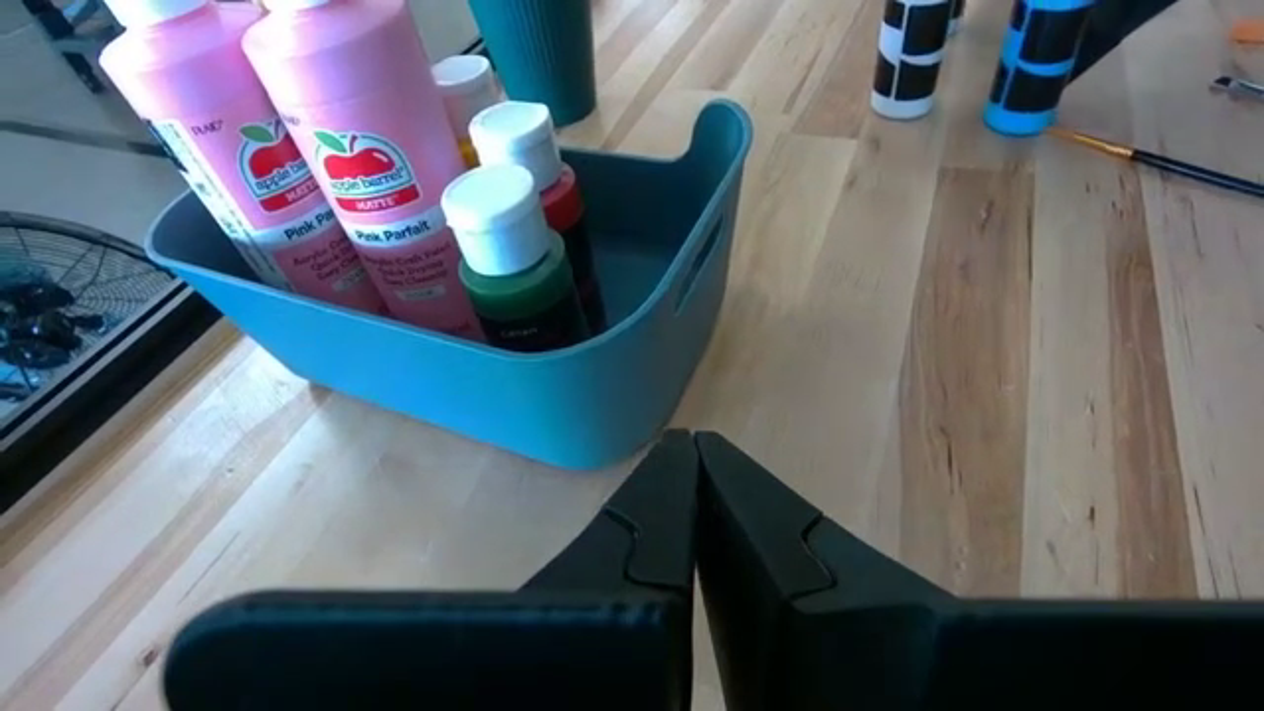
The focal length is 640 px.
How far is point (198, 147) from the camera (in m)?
0.197
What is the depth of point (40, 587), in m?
0.231
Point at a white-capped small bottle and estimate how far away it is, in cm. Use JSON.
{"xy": [516, 265], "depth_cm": 18.3}
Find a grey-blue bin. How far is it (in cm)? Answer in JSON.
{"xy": [567, 405], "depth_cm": 18.7}
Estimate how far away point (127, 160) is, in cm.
255.2
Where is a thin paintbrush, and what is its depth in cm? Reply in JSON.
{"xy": [1134, 155], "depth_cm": 30.9}
